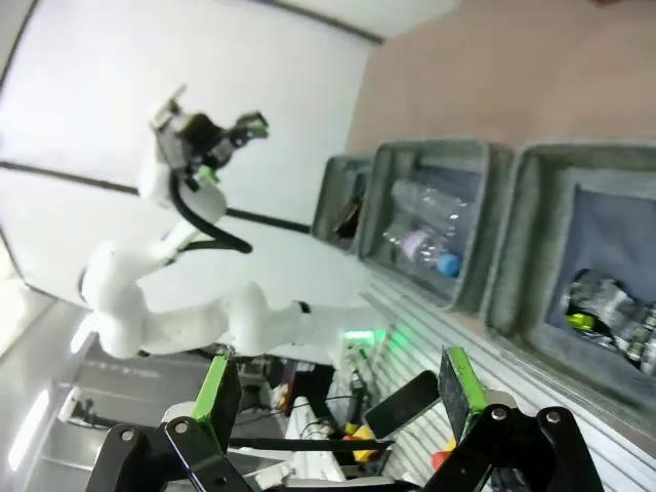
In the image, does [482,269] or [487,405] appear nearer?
[487,405]

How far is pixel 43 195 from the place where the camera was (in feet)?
3.922

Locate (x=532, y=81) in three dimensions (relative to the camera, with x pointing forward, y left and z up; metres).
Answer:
(0.442, -0.295, 0.249)

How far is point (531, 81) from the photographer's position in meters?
0.444

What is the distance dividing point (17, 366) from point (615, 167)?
10.544ft

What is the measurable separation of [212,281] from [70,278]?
789 millimetres

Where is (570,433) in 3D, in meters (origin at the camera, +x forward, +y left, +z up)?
(0.078, -0.066, -0.049)

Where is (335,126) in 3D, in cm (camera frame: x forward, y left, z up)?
(141.4, -2.8, 50.1)

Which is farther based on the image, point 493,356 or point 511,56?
point 493,356

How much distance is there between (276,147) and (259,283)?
570 mm

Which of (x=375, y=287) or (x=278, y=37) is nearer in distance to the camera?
(x=375, y=287)

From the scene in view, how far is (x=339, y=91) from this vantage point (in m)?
1.393

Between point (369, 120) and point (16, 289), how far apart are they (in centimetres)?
245.9

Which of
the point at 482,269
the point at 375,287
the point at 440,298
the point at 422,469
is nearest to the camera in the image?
the point at 482,269

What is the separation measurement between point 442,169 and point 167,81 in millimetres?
1121

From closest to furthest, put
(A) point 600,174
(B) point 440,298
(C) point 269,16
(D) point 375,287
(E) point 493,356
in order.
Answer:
(A) point 600,174 < (B) point 440,298 < (E) point 493,356 < (D) point 375,287 < (C) point 269,16

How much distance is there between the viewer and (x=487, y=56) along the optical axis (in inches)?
21.20

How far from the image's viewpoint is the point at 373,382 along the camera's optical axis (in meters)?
0.951

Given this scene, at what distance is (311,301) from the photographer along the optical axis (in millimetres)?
1641

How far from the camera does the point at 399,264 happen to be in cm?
67.1

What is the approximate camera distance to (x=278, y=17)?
1.272 meters

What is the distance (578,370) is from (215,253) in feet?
4.412

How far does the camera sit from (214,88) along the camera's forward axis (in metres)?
1.270
